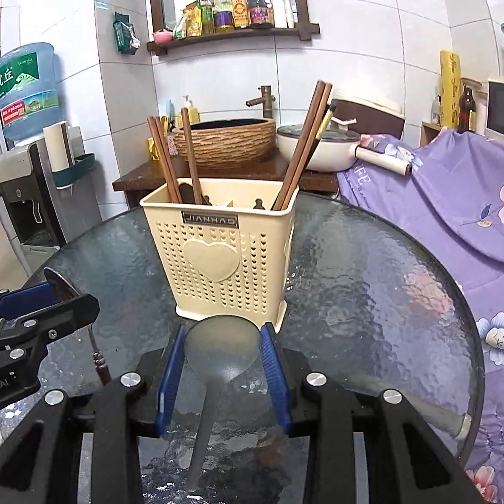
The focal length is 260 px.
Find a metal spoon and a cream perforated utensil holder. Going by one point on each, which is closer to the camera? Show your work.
Metal spoon: pixel (64, 289), depth: about 15.1 cm
Cream perforated utensil holder: pixel (225, 255), depth: about 24.2 cm
Compare the depths: 15.1 < 24.2
Closer to the camera: metal spoon
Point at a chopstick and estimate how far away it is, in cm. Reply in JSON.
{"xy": [319, 87], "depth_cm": 19.1}
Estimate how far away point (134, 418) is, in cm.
6.7
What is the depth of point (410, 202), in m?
0.580
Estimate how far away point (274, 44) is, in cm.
84.2
